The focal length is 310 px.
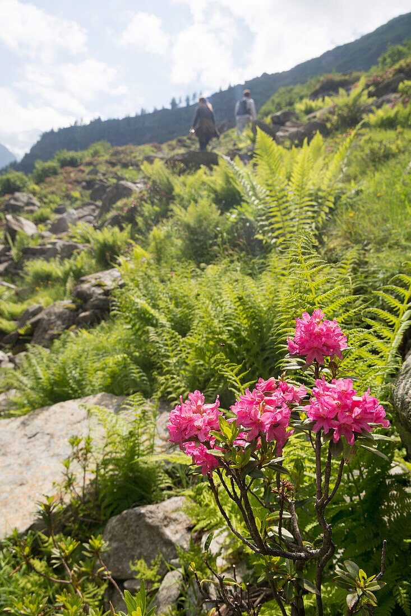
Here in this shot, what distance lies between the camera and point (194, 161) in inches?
421

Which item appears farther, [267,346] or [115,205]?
[115,205]

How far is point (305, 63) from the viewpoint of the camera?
39.8m

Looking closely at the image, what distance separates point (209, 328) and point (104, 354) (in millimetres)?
1723

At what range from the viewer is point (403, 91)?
9109 mm

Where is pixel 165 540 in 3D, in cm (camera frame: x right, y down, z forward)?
(-21, 118, 157)

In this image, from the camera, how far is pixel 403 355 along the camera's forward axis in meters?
1.83

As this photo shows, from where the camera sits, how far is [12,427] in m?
2.76

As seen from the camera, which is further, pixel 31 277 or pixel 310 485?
pixel 31 277

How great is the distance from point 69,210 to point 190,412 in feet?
50.1

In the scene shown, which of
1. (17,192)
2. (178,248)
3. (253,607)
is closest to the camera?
(253,607)

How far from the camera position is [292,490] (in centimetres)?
81

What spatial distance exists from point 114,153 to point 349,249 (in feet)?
86.3

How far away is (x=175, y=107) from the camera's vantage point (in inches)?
2037

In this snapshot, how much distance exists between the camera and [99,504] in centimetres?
190

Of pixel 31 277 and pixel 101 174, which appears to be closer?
pixel 31 277

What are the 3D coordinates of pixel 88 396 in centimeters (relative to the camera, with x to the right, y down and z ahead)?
(-110, 83, 288)

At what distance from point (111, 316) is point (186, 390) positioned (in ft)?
10.7

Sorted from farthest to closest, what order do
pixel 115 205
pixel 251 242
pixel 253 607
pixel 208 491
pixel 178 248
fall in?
1. pixel 115 205
2. pixel 178 248
3. pixel 251 242
4. pixel 208 491
5. pixel 253 607

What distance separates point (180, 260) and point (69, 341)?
2.00 m

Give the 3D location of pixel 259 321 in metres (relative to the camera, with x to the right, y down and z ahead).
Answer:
(0.40, 0.10, 2.25)

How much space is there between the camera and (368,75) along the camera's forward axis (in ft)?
45.2

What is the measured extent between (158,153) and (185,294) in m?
22.1
